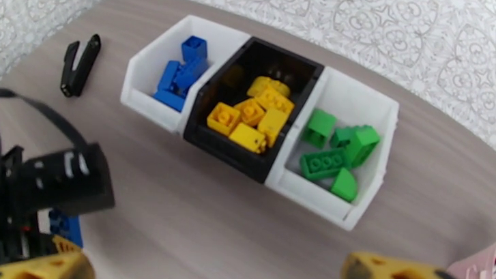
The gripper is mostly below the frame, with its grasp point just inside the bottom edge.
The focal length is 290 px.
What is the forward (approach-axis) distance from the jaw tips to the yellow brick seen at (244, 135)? approximately 264mm
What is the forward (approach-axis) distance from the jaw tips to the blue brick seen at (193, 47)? approximately 420mm
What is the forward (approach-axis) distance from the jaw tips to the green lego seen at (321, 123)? approximately 278mm
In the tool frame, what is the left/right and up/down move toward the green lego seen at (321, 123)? right by 135mm; down by 75mm
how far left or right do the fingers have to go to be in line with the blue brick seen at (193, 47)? left by 47mm
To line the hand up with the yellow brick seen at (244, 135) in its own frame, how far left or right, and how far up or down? right by 29mm; down by 85mm
